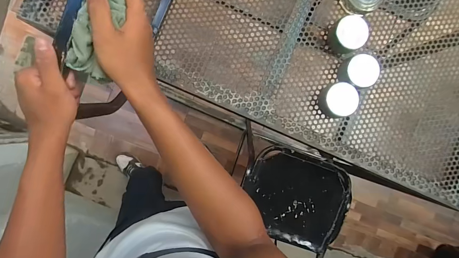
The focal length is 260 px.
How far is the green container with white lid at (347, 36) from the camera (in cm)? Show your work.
Edges: (327, 34), (369, 34)
True size ≈ 9.7 cm
Size in the image = 369 - 327 = 42 px
Depth = focal length * true size / size in the image = 260 * 9.7 / 42 = 60.0 cm
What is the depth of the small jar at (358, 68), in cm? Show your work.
Edges: (337, 70), (380, 70)
True size ≈ 10.0 cm
Size in the image = 380 - 337 = 43 px
Depth = focal length * true size / size in the image = 260 * 10.0 / 43 = 60.5 cm
